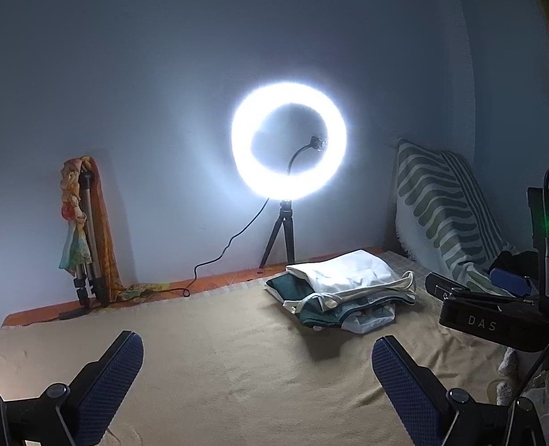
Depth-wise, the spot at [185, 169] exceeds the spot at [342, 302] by 0.116 meters.
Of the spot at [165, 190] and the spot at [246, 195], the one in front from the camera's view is the spot at [165, 190].
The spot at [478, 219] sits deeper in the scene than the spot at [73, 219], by 0.498 meters.
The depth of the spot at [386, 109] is 0.845 meters.
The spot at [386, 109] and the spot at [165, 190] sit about 0.749 meters from each other.
